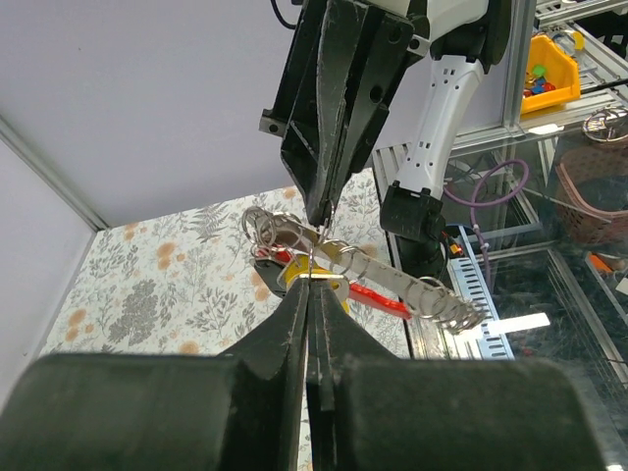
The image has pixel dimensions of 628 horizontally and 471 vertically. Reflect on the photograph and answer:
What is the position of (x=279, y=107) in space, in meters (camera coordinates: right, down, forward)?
(-0.025, -0.089, 0.255)

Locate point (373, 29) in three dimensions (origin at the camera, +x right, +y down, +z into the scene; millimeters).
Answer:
(32, -118, 212)

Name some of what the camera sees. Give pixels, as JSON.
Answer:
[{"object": "metal strip", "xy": [403, 280]}]

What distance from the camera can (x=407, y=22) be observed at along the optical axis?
208 mm

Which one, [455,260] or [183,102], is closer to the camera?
[455,260]

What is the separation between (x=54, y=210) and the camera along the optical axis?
891mm

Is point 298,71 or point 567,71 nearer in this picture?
point 298,71

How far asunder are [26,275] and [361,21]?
0.882 m

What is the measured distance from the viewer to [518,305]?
0.554m

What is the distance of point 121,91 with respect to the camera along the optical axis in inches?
29.68

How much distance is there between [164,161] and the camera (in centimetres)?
87.7

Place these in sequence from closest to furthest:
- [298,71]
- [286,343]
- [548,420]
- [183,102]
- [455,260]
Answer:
[548,420] → [286,343] → [298,71] → [455,260] → [183,102]

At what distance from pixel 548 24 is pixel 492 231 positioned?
0.764 meters

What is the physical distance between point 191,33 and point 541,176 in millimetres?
692

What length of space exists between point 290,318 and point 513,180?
28.88 inches

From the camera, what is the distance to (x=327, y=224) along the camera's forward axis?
20.9cm

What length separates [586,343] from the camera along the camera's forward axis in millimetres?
495

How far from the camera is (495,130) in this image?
0.820 meters
